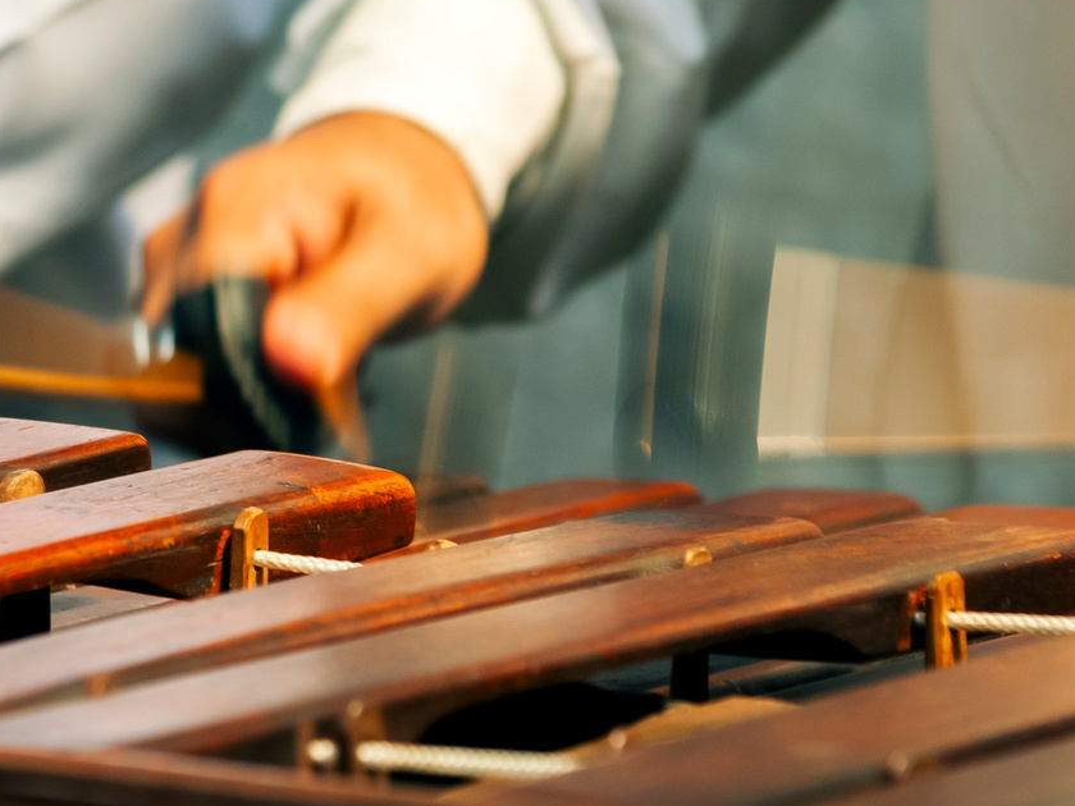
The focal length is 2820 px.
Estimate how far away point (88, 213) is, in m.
0.89
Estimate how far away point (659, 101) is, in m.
0.88
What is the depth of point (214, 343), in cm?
86.3
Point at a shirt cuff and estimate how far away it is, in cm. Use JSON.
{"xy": [443, 65], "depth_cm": 86.2}
